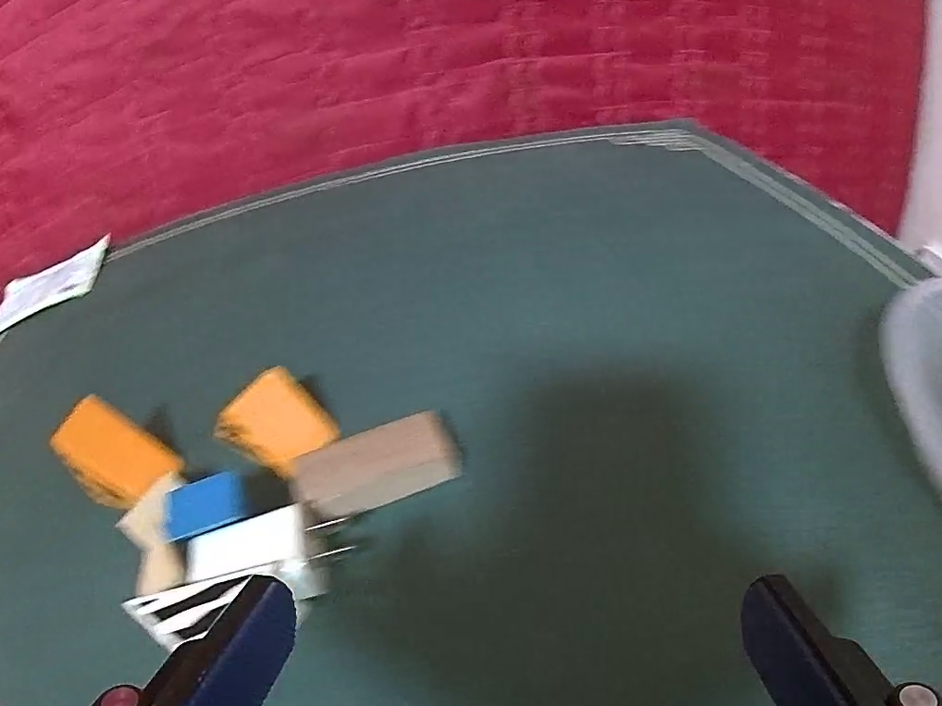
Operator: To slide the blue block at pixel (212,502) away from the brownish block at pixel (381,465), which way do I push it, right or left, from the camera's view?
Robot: left
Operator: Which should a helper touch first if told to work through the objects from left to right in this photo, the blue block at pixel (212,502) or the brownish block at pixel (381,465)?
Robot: the blue block
